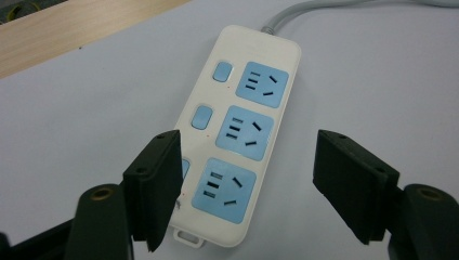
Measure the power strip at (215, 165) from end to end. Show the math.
True size ≈ 17.7 cm
Edge pixels: (191, 245), (256, 31)
Size in pixels = √((256 − 191)² + (245 − 31)²) = 224 px
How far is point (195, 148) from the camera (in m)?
0.163
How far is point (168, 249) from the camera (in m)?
0.167
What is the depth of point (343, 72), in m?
0.234
